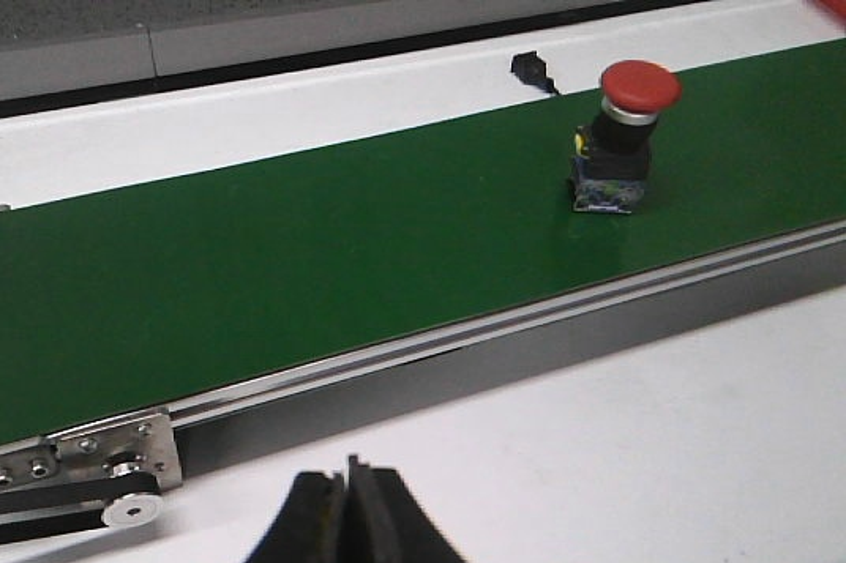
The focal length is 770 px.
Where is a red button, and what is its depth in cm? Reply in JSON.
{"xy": [636, 85], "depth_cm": 38.0}
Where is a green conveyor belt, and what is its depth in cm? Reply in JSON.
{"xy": [16, 324], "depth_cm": 37.2}
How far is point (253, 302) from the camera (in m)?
0.385
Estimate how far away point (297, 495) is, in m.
0.111
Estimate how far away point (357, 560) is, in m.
0.109
